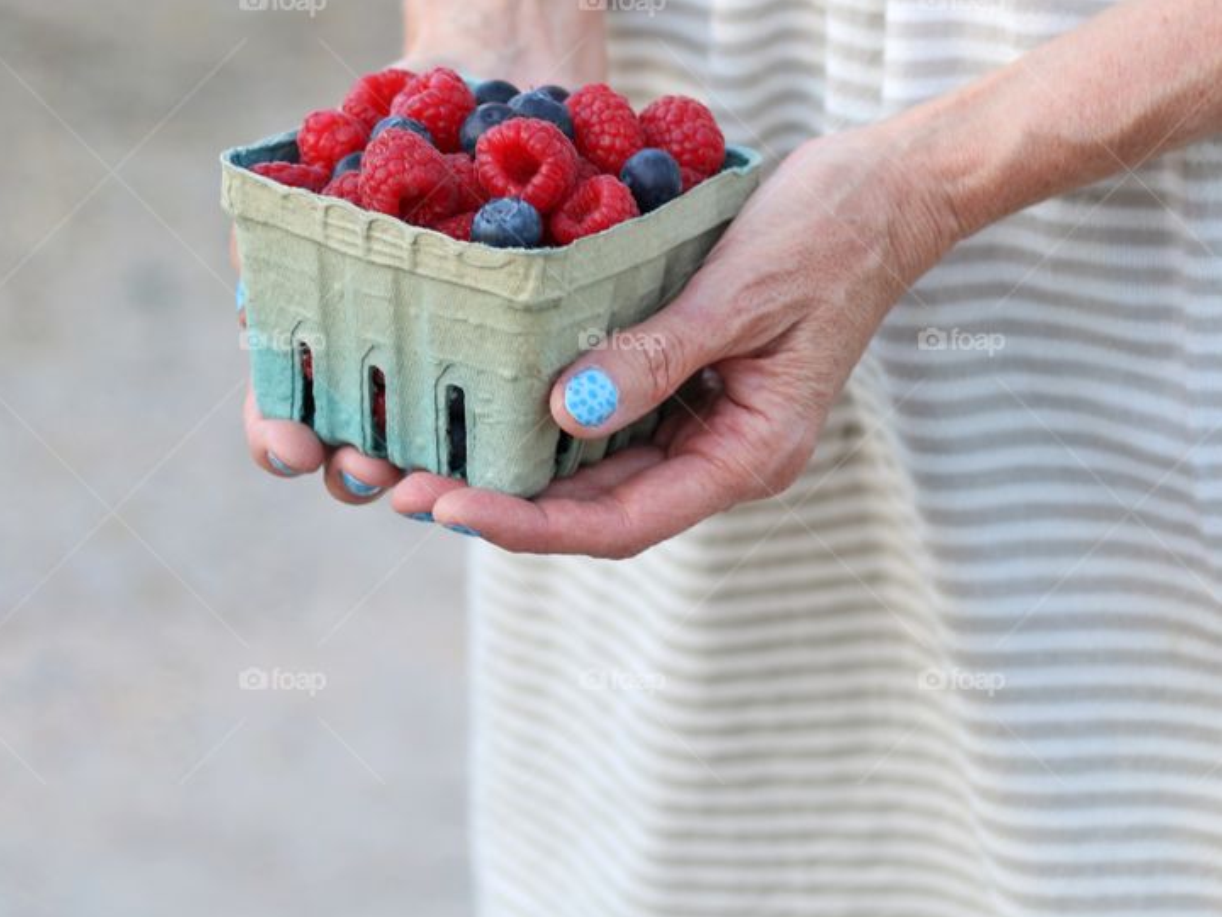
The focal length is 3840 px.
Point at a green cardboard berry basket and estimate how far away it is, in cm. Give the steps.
Position in the image: (448, 323)
Edges: (248, 326), (684, 282)
Span in pixels = sqrt((684 - 248)^2 + (326 - 282)^2) = 438 px
Physical span: about 11.5 cm
Distance = focal length * physical span / span in pixels = 3840 * 11.5 / 438 = 100.8 cm
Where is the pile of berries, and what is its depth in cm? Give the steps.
Position in the image: (501, 155)
Edges: (253, 168), (723, 160)
Span in pixels = sqrt((723 - 253)^2 + (168 - 160)^2) = 470 px
Physical span: about 12.5 cm
Distance = focal length * physical span / span in pixels = 3840 * 12.5 / 470 = 102.1 cm
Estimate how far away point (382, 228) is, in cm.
100.0
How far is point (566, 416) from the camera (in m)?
0.982
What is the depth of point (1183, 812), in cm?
105.7
